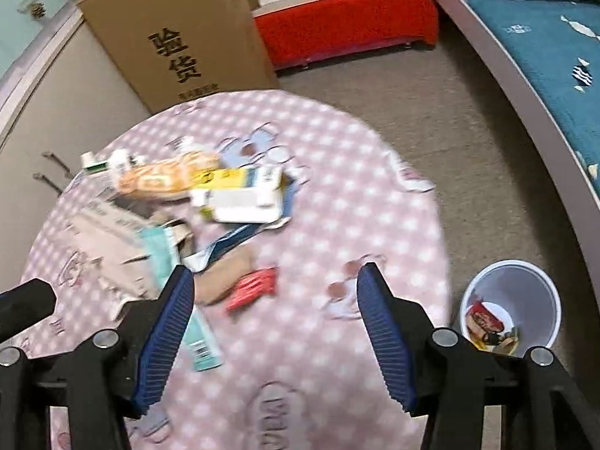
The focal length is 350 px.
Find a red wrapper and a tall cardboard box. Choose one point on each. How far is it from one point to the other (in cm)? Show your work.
Red wrapper: at (253, 286), depth ~ 30.2 cm
Tall cardboard box: at (177, 25), depth ~ 97.5 cm
Gap across the image ~ 64.3 cm
Depth gap = 97.5 - 30.2 = 67.3 cm
Distance = sqrt(gap across the image**2 + depth gap**2) = sqrt(64.3**2 + 67.3**2) = 93.1 cm
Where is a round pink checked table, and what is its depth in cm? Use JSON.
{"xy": [330, 185], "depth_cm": 36.0}
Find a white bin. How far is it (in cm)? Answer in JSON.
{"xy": [511, 306], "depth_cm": 72.5}
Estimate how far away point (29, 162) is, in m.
0.696
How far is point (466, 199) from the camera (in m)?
1.016
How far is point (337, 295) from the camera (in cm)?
29.3
